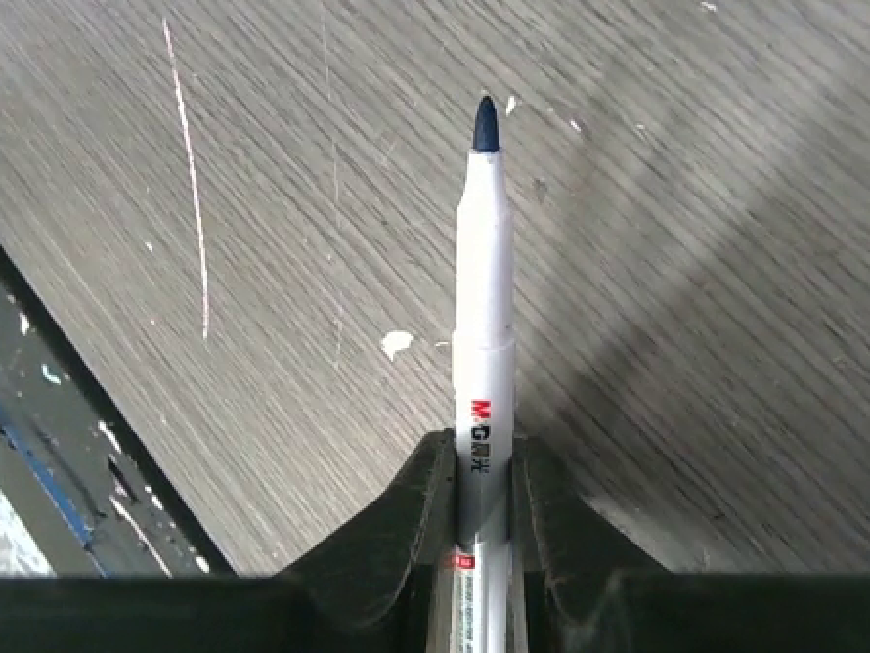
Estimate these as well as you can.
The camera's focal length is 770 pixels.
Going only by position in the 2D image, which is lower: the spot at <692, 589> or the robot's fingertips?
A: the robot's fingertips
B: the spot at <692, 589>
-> B
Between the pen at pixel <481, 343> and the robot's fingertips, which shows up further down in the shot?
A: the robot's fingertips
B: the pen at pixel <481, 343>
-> A
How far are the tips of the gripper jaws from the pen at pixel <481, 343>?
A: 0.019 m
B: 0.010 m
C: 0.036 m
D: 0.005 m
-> C
